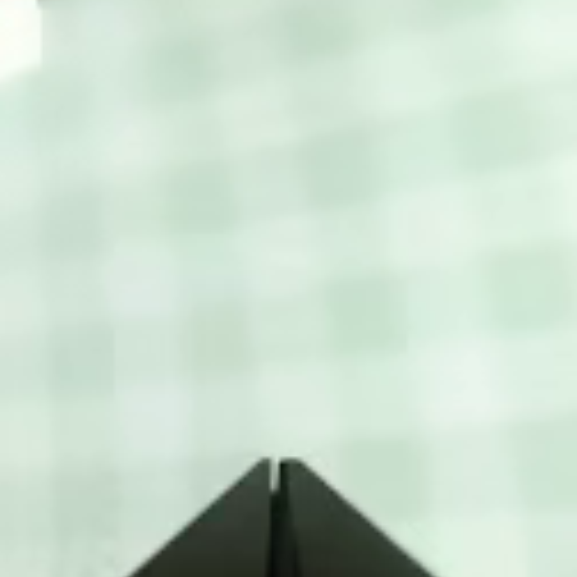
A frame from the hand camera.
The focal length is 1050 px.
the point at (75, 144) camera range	59 cm
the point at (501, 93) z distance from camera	51 cm
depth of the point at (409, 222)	51 cm
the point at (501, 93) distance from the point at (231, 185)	14 cm
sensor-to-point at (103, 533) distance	53 cm
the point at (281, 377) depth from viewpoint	52 cm
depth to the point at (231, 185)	55 cm
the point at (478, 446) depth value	48 cm
